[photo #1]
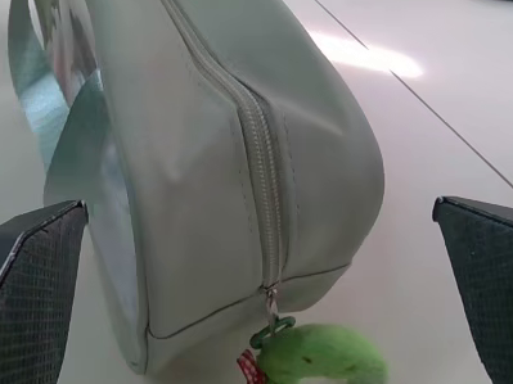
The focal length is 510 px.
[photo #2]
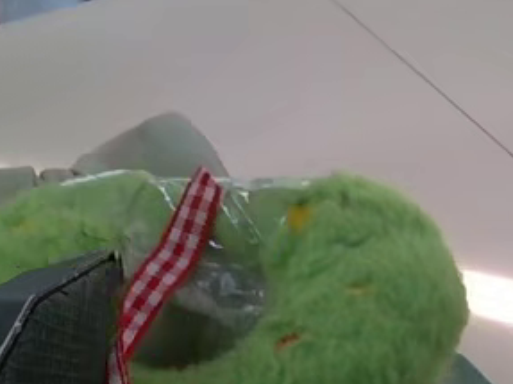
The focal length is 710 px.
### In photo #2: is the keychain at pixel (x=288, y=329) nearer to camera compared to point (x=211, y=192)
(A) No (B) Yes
(B)

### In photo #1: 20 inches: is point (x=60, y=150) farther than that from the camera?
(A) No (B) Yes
(A)

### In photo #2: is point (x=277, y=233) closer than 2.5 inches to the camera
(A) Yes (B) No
(B)

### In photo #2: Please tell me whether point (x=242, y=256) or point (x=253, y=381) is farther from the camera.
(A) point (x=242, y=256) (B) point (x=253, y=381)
(A)

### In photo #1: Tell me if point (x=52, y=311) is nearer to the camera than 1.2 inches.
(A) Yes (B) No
(B)

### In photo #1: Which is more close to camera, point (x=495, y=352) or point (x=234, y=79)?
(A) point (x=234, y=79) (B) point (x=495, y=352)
(B)

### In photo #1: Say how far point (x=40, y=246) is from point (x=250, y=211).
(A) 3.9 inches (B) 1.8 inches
(A)

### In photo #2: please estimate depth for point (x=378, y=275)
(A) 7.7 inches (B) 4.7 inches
(B)

